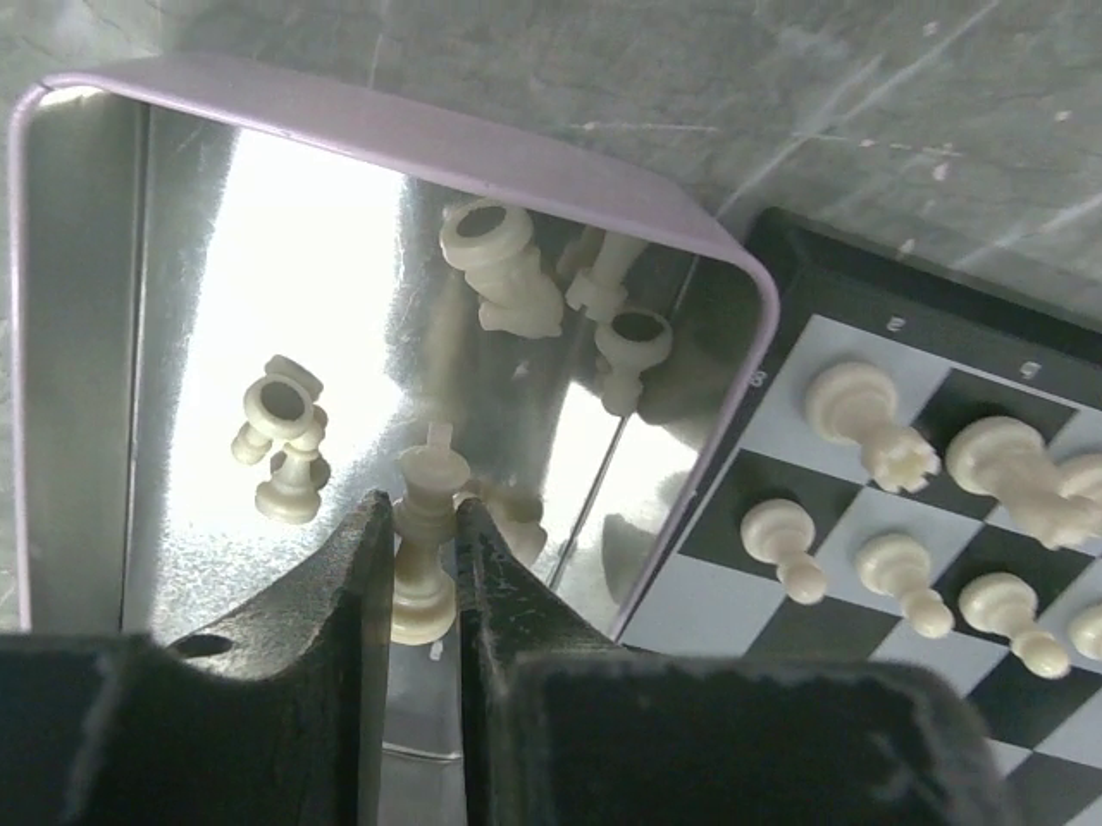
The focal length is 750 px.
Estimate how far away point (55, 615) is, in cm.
16.4
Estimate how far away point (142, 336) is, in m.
0.169
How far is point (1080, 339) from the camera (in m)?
0.151
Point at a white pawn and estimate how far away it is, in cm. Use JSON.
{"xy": [779, 532], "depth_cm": 16.5}
